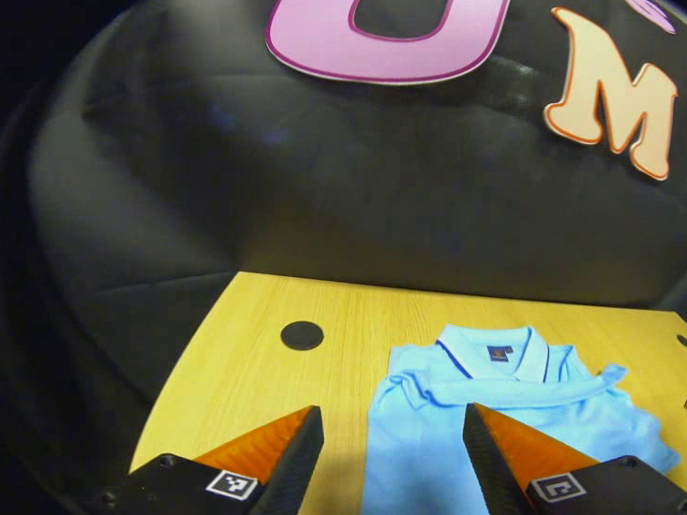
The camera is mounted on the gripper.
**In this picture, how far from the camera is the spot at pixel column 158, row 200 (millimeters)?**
about 366 mm

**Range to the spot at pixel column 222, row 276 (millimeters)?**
about 437 mm

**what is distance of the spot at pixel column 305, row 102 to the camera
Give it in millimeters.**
about 319 mm

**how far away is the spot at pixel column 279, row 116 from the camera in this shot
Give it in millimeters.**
about 329 mm

